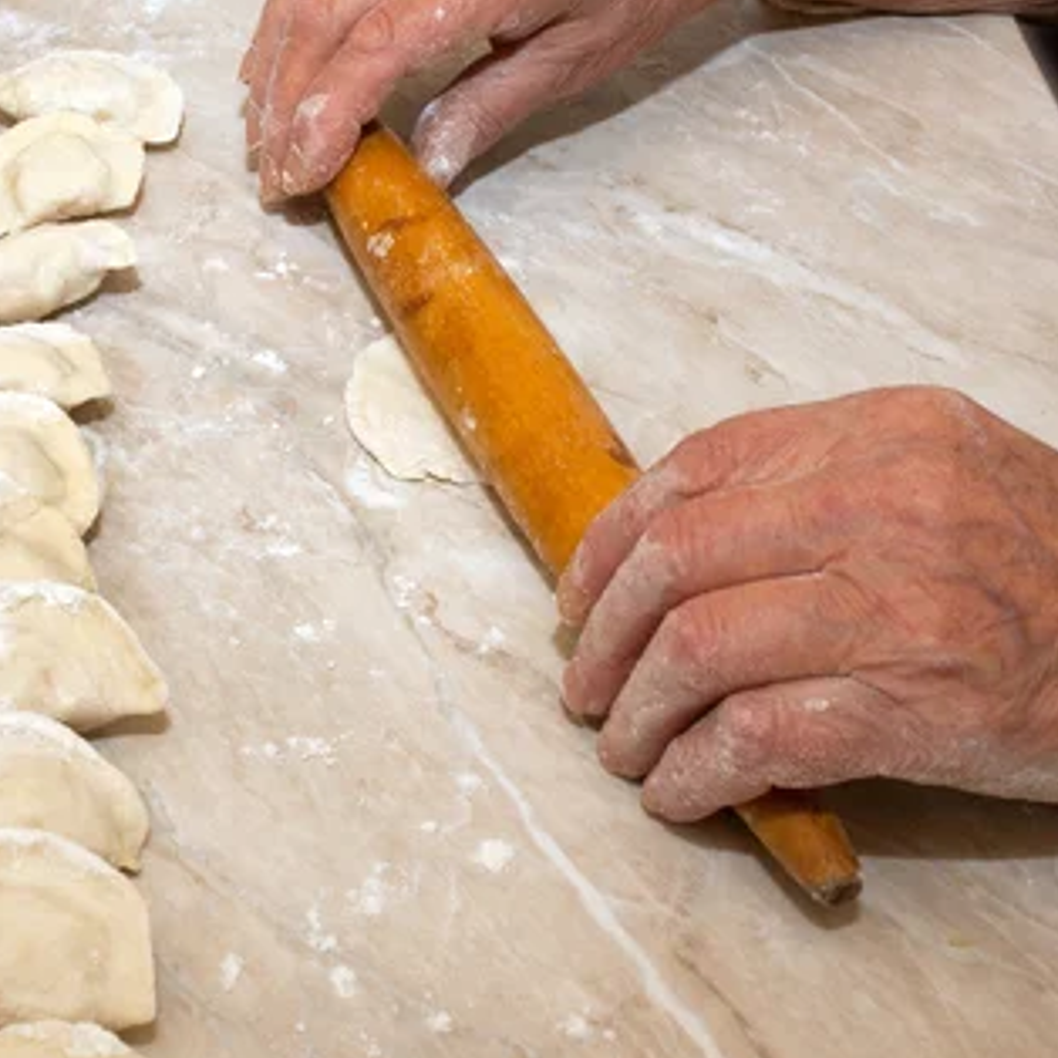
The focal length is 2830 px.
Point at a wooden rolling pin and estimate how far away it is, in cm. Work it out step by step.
Position in the image: (523, 419)
Edge pixels: (355, 156), (840, 897)
Size in pixels = √((840 - 355)² + (897 - 156)²) = 886 px
Physical size ≈ 23.4 cm
Depth = focal length × physical size / size in pixels = 2830 × 23.4 / 886 = 74.7 cm
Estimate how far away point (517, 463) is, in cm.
72.9
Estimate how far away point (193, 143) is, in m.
0.868
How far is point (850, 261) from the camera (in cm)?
82.4
